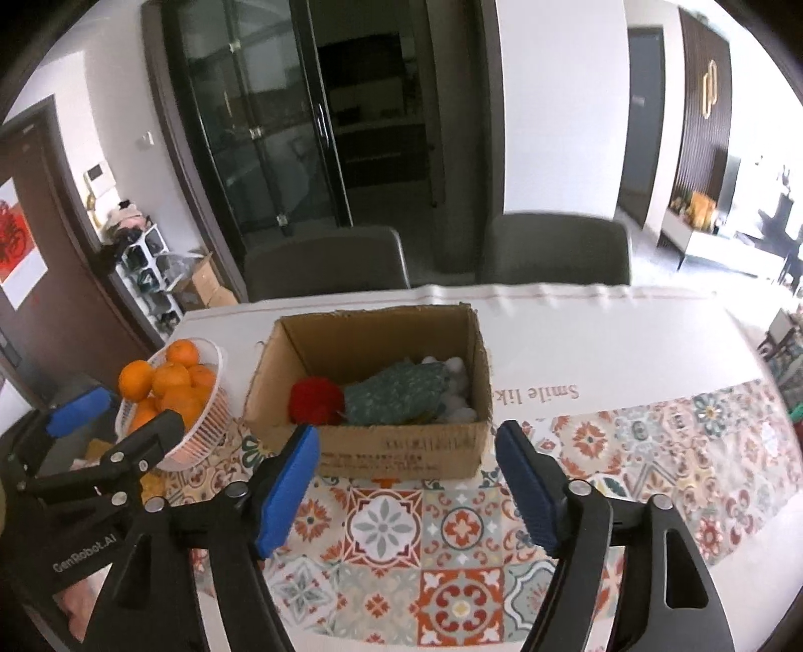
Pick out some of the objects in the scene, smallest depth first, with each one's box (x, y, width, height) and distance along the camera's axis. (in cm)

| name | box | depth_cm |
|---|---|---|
| green fabric bundle | [344, 361, 104, 65] | 33.3 |
| red yarn ball | [289, 377, 56, 48] | 36.1 |
| orange fruit | [152, 362, 38, 36] | 37.4 |
| orange fruit | [192, 386, 20, 21] | 38.8 |
| white plastic basket | [115, 338, 117, 134] | 39.0 |
| brown cardboard box | [244, 304, 248, 175] | 39.1 |
| orange fruit | [188, 365, 28, 26] | 44.5 |
| orange fruit | [166, 340, 33, 27] | 45.0 |
| dark gray chair | [479, 213, 152, 72] | 59.5 |
| dark gray chair | [244, 226, 166, 75] | 60.2 |
| white shoe rack | [117, 224, 67, 117] | 147.6 |
| brown cardboard box | [173, 254, 65, 57] | 147.7 |

